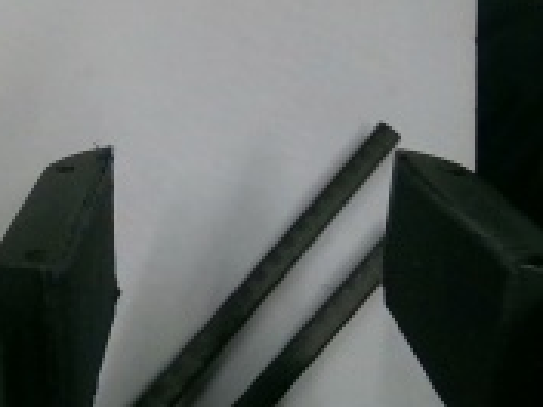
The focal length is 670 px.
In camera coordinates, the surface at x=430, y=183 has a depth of 9.1cm.
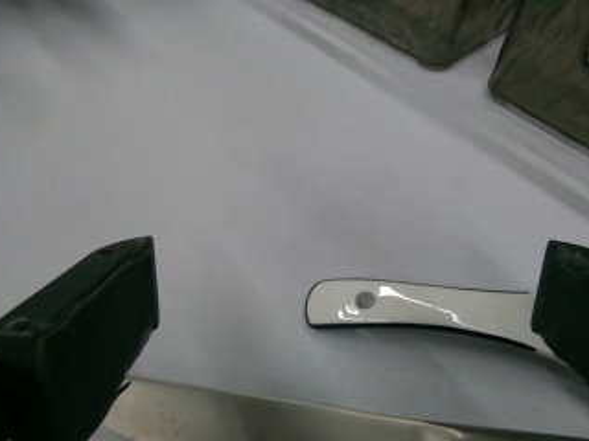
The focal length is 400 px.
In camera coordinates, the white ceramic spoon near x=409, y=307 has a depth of 12.0cm.
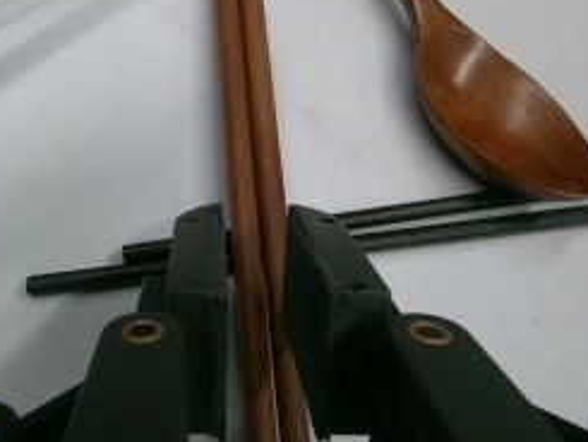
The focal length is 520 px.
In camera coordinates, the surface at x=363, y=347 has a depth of 7.7cm.
